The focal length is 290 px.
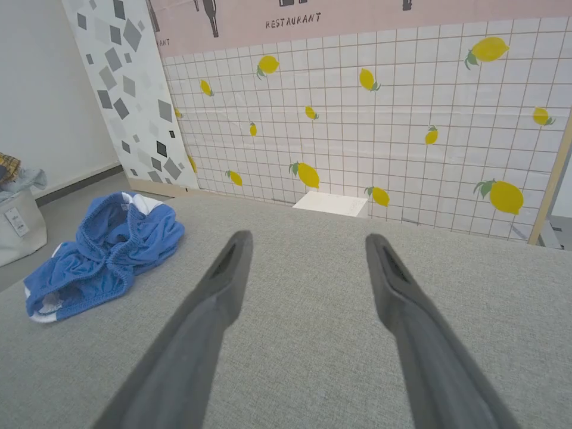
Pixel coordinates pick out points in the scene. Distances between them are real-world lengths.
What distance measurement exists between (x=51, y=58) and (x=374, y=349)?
2.01 meters

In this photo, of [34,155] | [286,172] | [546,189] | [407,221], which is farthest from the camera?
[34,155]

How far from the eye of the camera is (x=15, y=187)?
1.16 metres

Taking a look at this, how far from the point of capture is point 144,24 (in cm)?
103.9

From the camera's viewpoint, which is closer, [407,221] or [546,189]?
[546,189]

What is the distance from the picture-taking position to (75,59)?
5.178 feet

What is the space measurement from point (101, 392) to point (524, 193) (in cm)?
89.3

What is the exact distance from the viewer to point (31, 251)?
48.12 inches

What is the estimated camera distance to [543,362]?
0.20m

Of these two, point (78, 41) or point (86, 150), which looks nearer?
point (78, 41)

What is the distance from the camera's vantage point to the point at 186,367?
2.51 inches

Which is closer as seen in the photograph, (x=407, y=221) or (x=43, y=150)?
(x=407, y=221)

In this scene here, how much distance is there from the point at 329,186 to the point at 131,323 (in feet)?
2.54

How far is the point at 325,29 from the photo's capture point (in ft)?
2.50

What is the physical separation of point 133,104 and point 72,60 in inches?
26.52

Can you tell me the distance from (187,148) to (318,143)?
0.60 meters

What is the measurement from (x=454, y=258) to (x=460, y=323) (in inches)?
3.93

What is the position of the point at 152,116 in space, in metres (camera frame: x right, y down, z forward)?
(-0.555, -0.411, 1.248)

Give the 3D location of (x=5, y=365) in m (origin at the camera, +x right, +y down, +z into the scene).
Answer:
(-0.273, 0.147, 0.283)

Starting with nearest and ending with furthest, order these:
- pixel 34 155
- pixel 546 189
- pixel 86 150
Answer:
pixel 546 189
pixel 34 155
pixel 86 150

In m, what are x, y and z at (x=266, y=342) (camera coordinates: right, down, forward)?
(-0.016, 0.111, 0.256)

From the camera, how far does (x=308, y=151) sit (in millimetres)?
961

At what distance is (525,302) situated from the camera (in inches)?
10.05
